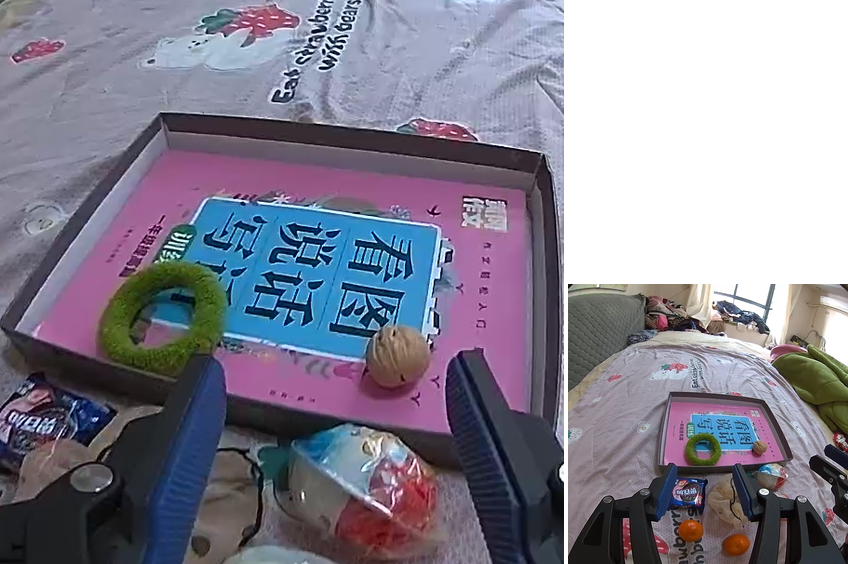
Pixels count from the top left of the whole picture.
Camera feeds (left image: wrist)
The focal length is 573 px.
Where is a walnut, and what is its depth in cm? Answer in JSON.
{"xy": [399, 355], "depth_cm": 26.9}
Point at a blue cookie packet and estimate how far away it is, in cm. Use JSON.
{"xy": [38, 419], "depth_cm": 24.7}
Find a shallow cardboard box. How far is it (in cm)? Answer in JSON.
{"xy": [547, 275], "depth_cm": 31.7}
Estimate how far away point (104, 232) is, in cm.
37.8
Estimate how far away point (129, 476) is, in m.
0.080
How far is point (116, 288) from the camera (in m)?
0.339
